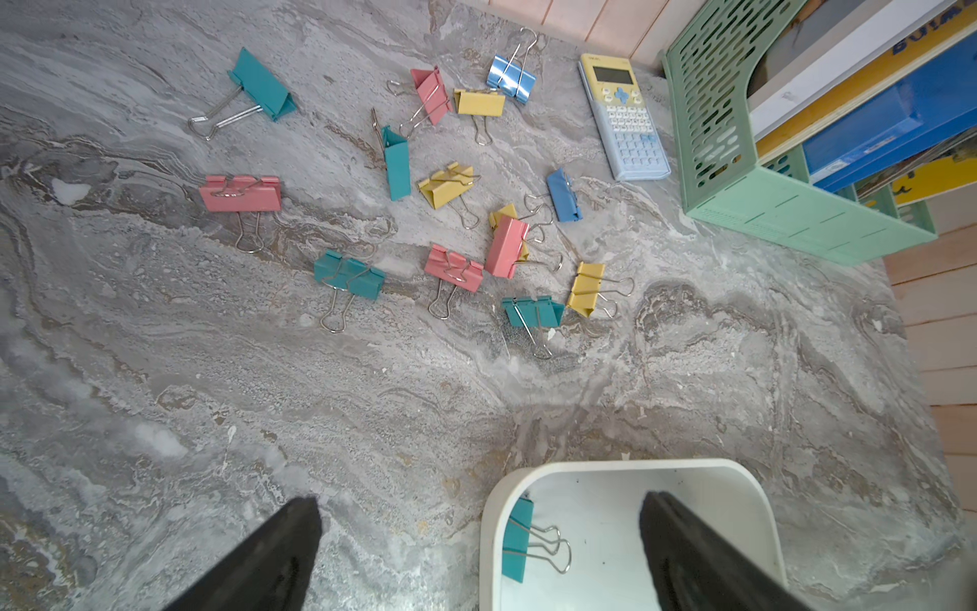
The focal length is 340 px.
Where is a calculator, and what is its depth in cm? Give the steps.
Location: (632, 145)
Edge pixels: (603, 56), (644, 180)
Span in the image = sqrt((644 - 603)**2 + (180 - 56)**2) = 131 px
Real span ~ 16.2 cm
Depth = focal length * real span / span in the image = 340 * 16.2 / 131 = 42.0 cm
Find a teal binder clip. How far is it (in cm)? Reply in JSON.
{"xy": [256, 81], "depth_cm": 29.2}
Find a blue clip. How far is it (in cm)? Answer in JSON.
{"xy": [561, 194], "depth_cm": 35.7}
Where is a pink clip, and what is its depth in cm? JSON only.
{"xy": [510, 234], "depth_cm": 30.6}
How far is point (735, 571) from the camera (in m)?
0.064
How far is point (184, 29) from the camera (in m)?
0.296
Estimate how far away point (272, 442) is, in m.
0.242
